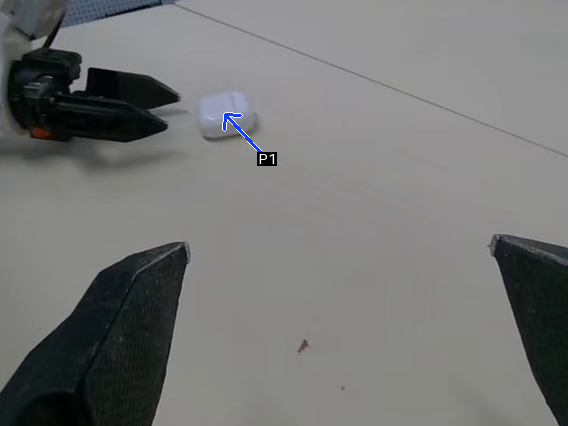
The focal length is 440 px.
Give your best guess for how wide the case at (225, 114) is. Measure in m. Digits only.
0.044
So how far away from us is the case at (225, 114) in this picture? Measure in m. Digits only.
0.344
